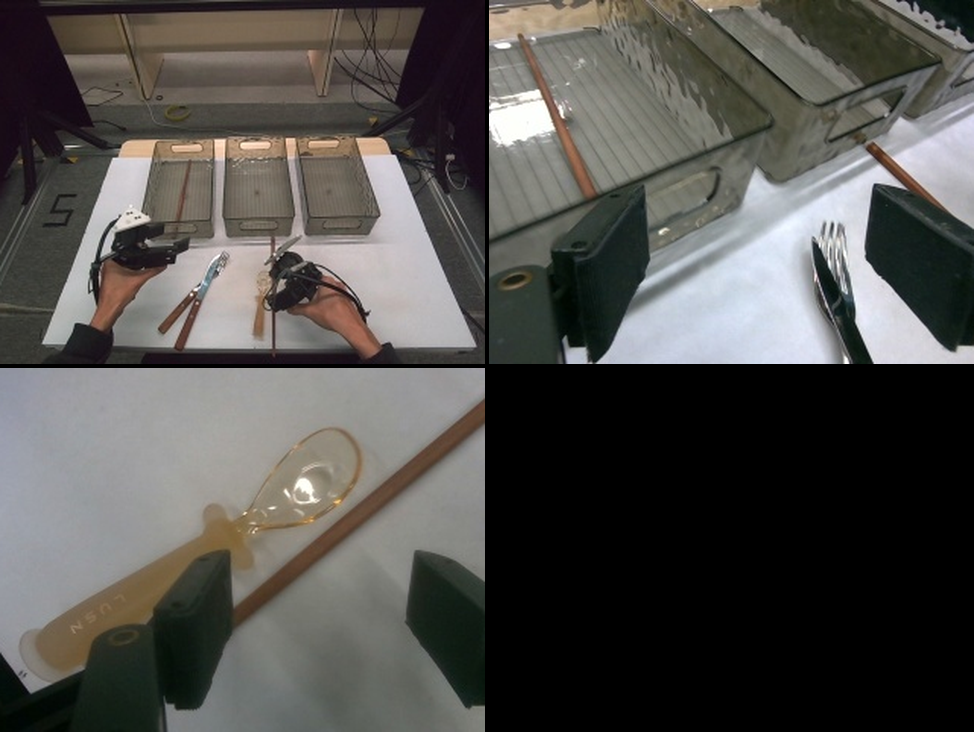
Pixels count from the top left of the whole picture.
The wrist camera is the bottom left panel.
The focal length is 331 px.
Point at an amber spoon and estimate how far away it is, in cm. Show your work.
Pixel: (303, 491)
Edges: (34, 672), (356, 447)
Size in the image = √((356 − 34)² + (672 − 447)²) = 393 px
True size ≈ 14.9 cm
Distance from the camera = focal length × true size ÷ size in the image = 331 × 14.9 ÷ 393 = 12.5 cm
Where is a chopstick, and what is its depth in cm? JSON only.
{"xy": [394, 482], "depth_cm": 12.6}
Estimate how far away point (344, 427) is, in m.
0.129
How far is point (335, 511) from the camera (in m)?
0.126
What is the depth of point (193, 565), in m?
0.085
